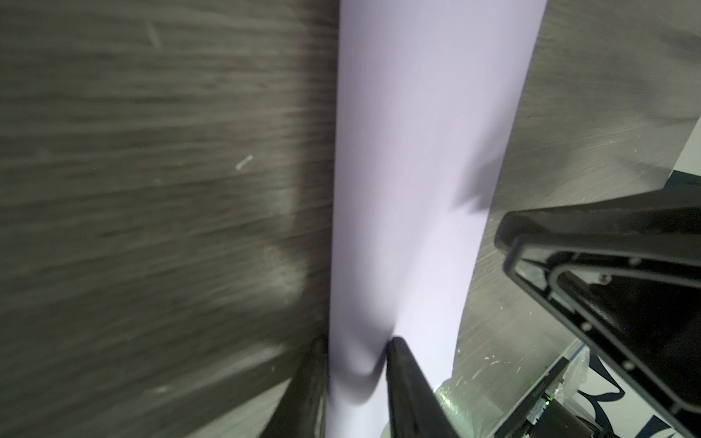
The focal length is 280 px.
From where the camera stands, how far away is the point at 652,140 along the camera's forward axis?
0.848 feet

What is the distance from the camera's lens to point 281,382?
0.095 meters

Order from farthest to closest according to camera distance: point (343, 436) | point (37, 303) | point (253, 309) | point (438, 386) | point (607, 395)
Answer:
point (607, 395), point (438, 386), point (343, 436), point (253, 309), point (37, 303)

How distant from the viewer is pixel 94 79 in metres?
0.041

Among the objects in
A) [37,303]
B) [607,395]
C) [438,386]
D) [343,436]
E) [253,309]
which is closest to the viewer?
[37,303]

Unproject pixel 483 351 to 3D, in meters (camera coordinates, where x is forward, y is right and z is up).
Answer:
(0.203, 0.095, -0.087)

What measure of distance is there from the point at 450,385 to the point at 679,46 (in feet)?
0.913

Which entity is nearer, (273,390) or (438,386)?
(273,390)

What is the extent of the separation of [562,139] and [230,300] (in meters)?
0.165

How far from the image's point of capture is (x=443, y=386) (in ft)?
0.590

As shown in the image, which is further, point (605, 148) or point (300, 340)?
point (605, 148)

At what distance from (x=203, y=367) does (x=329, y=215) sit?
49mm

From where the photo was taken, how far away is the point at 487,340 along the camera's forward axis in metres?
0.197

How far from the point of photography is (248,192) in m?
0.062

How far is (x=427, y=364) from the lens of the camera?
0.142 meters

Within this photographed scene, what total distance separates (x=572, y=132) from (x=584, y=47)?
45 mm

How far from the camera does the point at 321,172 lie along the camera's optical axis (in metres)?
0.070

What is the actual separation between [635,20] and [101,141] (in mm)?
216

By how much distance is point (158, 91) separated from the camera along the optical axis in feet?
0.150

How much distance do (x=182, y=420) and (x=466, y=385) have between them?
195 millimetres

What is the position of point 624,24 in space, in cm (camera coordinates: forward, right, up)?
(12.3, 13.0, 8.7)

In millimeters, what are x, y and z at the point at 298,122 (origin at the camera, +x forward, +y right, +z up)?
(61, -12, 20)
